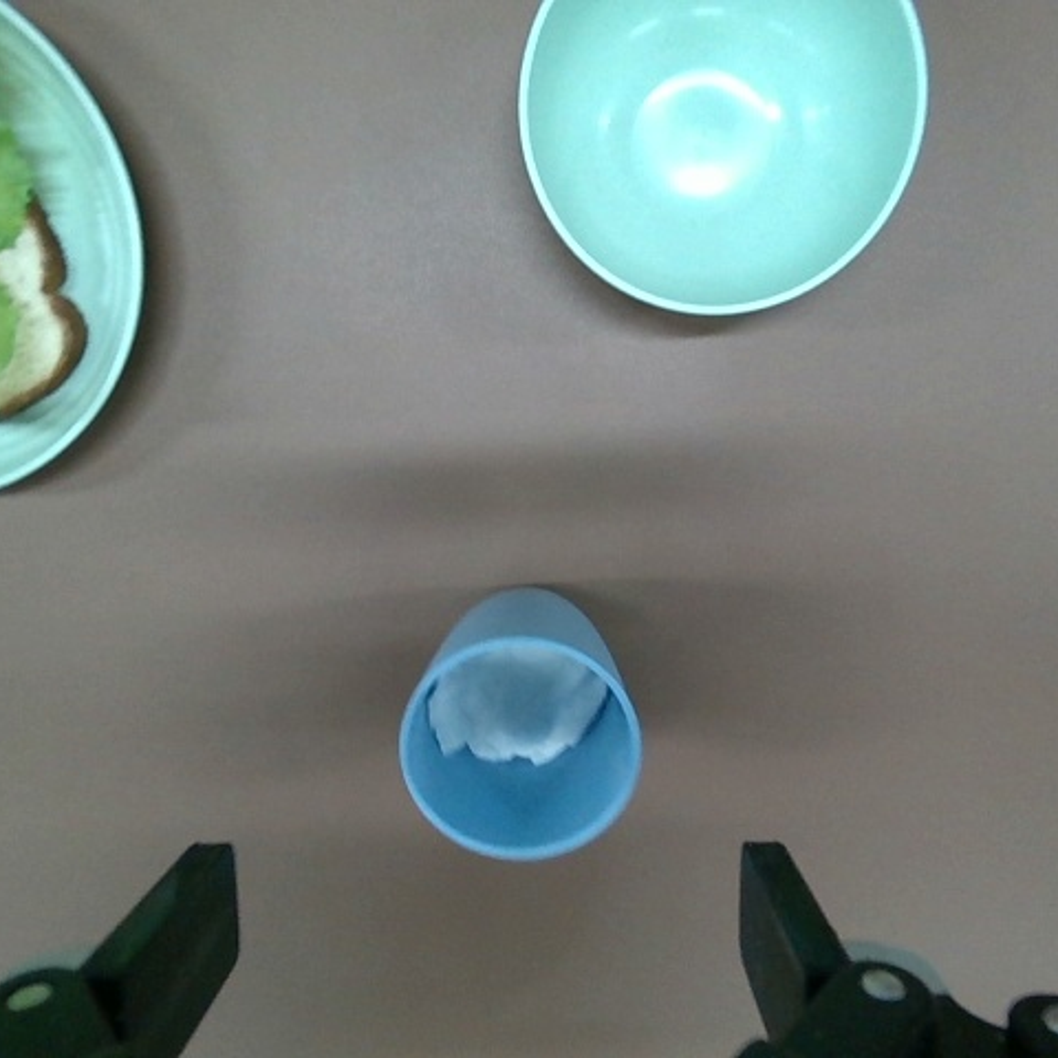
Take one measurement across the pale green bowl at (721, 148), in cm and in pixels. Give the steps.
Physical span ≈ 13.1 cm
Edges: (525, 157), (915, 157)
Span in the image = 915 - 525 = 390 px
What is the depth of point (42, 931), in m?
0.410
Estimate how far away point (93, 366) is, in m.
0.342
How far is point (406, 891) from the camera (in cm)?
40.6
